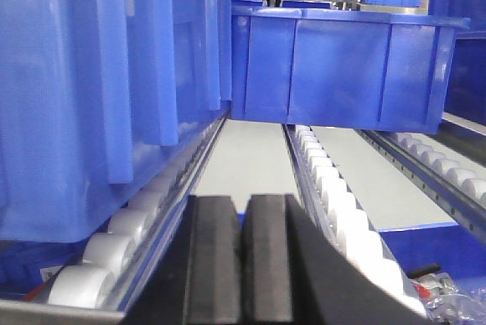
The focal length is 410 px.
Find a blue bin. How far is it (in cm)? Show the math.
Pixel: (312, 66)
Opposite edges: (342, 126), (350, 11)
Size in pixels = √((350 − 342)² + (126 − 11)²) = 115 px
True size ≈ 16.5 cm
Distance from the camera = focal length × true size / size in pixels = 410 × 16.5 / 115 = 58.8 cm
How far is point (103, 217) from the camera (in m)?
0.222
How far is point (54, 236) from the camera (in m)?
0.198
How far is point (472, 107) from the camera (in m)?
0.740
